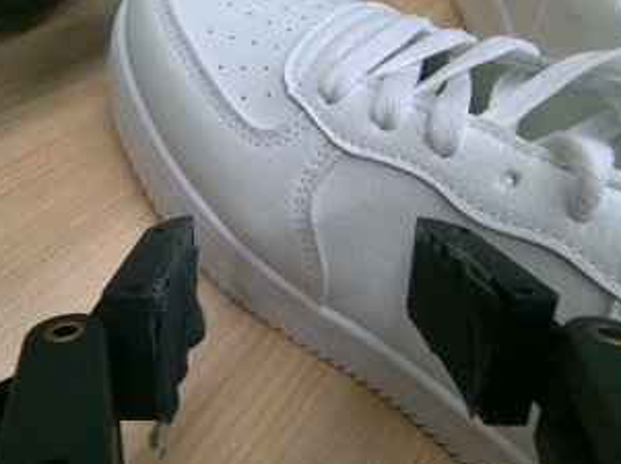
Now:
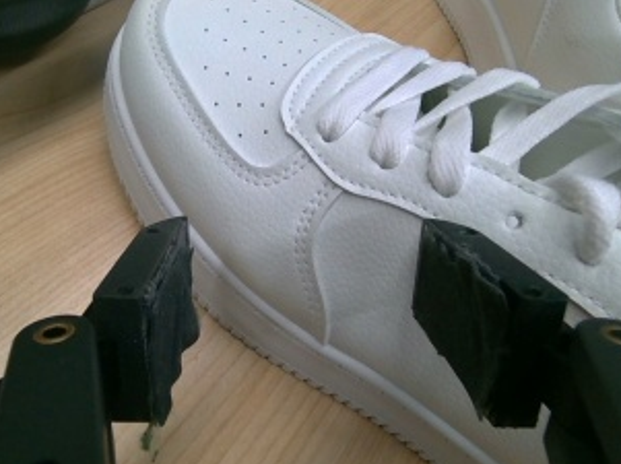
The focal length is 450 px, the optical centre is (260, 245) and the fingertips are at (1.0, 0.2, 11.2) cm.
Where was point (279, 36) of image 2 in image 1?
[283, 2]
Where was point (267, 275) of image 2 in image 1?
[267, 236]
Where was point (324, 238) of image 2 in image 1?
[324, 198]
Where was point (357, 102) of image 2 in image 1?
[359, 65]
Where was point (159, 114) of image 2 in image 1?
[164, 77]
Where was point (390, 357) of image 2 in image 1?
[386, 318]
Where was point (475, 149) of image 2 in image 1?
[474, 111]
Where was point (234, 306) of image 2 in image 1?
[234, 269]
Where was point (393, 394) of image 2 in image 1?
[387, 355]
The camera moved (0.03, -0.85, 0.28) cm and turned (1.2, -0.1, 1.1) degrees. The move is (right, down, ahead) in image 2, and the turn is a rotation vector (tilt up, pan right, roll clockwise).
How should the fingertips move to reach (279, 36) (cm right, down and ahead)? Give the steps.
Same point in image 1: (283, 2)
Lens distortion: small
Corrected for the turn = (283, 2) rotated by (-1.2, 0.1, -1.1) degrees = (279, 14)
Disparity in y = 14 - 36 = -22 px
Pixels from centre = 14 - 245 = -231 px
Depth = (focal length * move down - pixels from centre * move ahead) / disparity = (450 * (-0.85) - (-231) * 0.28) / (-22) = (-382.5 - (-64.68)) / (-22) = -317.82 / (-22) = 14.4 cm
Right of the camera = (x - centre x) * depth / focal length = (279 - 260) * 14.4 / 450 = 0.6 cm
Down from the camera = (y - centre y) * depth / focal length = (36 - 245) * 14.4 / 450 = -6.7 cm
From the fingertips = (right, down, depth) - fingertips = (0.6, -6.7, 14.4) - (1.0, 0.2, 11.2) = (-0.4, -6.9, 3.2) cm
Between the fingers? no
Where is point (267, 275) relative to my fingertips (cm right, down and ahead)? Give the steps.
Same point in image 1: (267, 236)
Lens distortion: small
Corrected for the turn = (267, 236) rotated by (-1.2, 0.1, -1.1) degrees = (268, 245)
Disparity in y = 245 - 275 = -30 px
Pixels from centre = 245 - 245 = 0 px
Depth = (focal length * move down - pixels from centre * move ahead) / disparity = (450 * (-0.85) - 0 * 0.28) / (-30) = (-382.5 - 0) / (-30) = -382.5 / (-30) = 12.8 cm
Right of the camera = (x - centre x) * depth / focal length = (267 - 260) * 12.8 / 450 = 0.2 cm
Down from the camera = (y - centre y) * depth / focal length = (275 - 245) * 12.8 / 450 = 0.9 cm
From the fingertips = (right, down, depth) - fingertips = (0.2, 0.9, 12.8) - (1.0, 0.2, 11.2) = (-0.8, 0.7, 1.6) cm
Between the fingers? maybe
